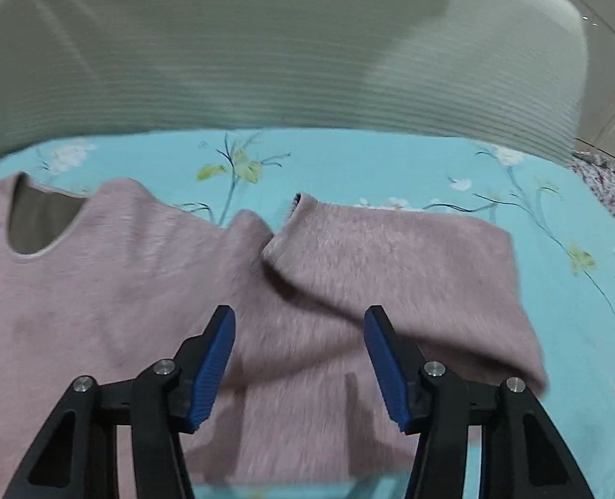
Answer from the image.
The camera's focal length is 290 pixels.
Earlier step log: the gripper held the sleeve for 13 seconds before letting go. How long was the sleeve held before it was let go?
13 seconds
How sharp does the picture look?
The picture is somewhat soft and slightly blurry, with little fine detail in the fabric.
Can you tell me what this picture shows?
A black gripper with blue finger pads reaches over a mauve garment with one sleeve folded across, laid on light blue floral fabric in front of a ribbed grey-green surface.
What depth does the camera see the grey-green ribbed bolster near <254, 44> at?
approx. 161 mm
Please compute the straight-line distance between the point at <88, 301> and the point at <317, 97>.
approx. 201 mm
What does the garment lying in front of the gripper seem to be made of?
It seems to be made of a soft knitted or jersey-like fabric.
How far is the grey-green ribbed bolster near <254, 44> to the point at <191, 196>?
approx. 113 mm
